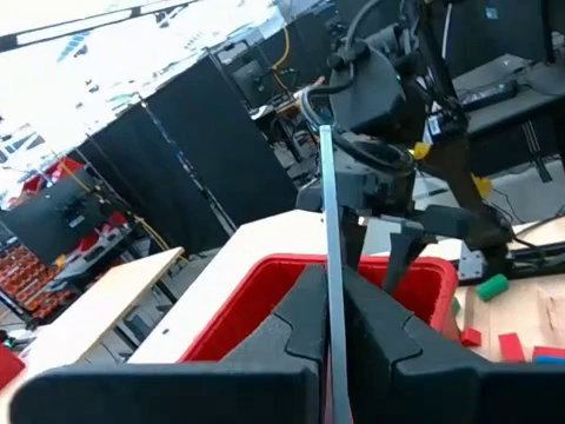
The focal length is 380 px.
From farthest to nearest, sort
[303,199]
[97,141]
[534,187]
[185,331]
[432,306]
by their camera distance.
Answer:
[97,141] → [534,187] → [185,331] → [432,306] → [303,199]

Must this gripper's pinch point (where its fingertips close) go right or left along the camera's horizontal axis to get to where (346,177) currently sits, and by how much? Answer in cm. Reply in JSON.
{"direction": "right", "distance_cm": 4.5}

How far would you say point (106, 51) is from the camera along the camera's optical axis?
14.194ft

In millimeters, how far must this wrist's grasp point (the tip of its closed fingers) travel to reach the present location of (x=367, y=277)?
636

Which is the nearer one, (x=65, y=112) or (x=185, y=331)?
(x=185, y=331)

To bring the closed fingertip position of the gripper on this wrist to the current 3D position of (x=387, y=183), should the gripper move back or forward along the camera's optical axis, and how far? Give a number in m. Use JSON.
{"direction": "forward", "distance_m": 0.233}

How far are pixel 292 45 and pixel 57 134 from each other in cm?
291.6

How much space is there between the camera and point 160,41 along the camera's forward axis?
4.48 meters

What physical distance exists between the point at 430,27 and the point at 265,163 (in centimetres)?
253.3

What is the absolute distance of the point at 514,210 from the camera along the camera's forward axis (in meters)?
2.20

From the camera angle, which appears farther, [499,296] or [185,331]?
[185,331]

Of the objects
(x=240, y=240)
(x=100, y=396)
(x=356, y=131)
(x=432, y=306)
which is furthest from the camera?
(x=240, y=240)

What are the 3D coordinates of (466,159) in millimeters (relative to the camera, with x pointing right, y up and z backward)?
(304, 86, -617)

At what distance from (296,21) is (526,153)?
116.95 inches

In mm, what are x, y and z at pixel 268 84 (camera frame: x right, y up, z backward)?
(-161, 1544, -4631)

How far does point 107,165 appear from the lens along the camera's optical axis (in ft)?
13.13

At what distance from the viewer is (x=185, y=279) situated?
396.0 cm

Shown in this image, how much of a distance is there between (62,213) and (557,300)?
2.92 metres

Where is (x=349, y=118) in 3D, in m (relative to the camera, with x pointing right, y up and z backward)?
(0.059, 0.083, -0.335)

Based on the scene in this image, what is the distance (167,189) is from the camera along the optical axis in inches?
156.36

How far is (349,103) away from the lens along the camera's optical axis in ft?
1.09

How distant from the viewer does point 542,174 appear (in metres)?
2.32

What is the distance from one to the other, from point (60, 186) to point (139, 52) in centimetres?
236.3

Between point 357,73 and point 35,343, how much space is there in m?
2.30

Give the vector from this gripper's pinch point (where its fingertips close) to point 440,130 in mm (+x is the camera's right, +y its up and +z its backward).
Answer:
(237, 150, -485)

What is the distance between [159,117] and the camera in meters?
3.58
